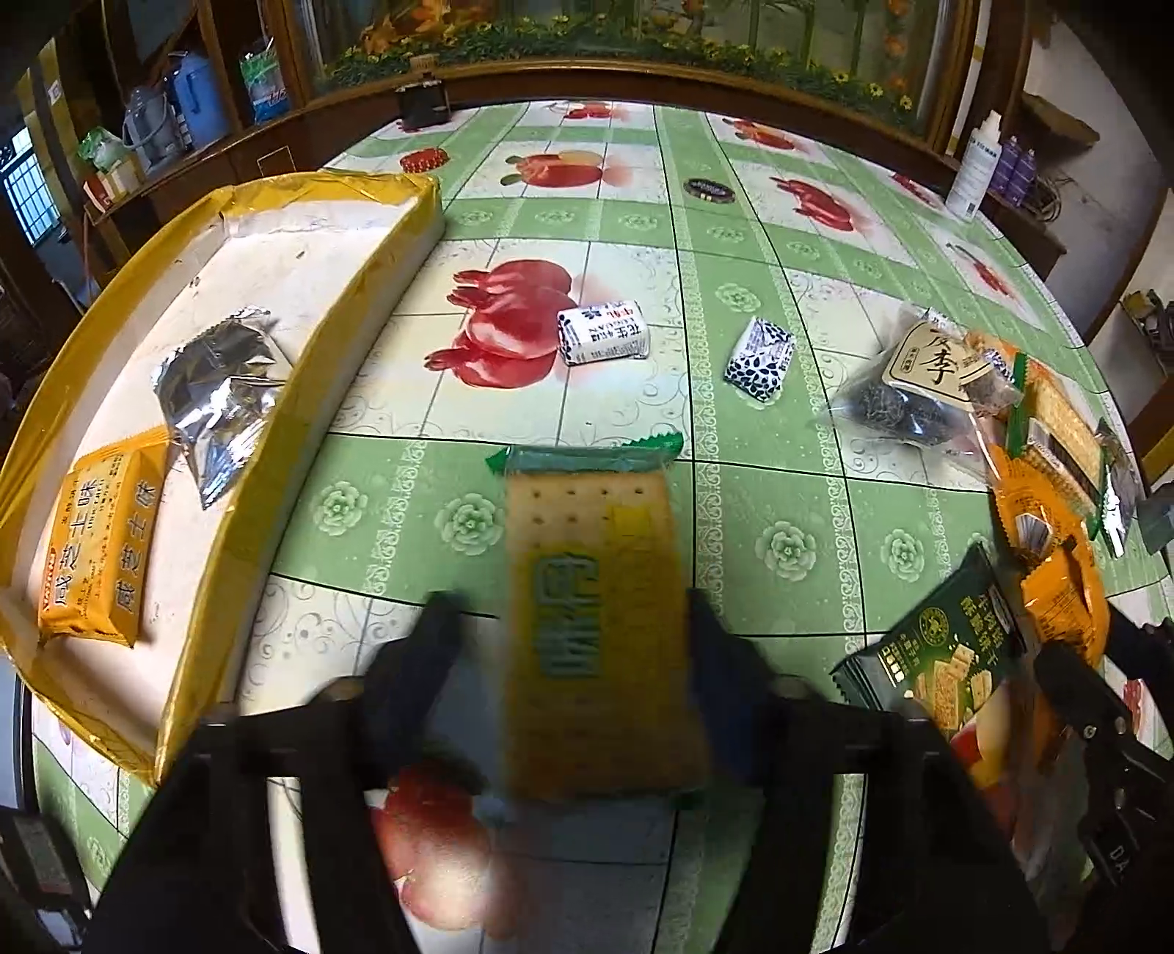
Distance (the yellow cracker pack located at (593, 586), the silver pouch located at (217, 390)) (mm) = 155
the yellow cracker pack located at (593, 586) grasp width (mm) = 46
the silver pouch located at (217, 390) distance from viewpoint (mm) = 133
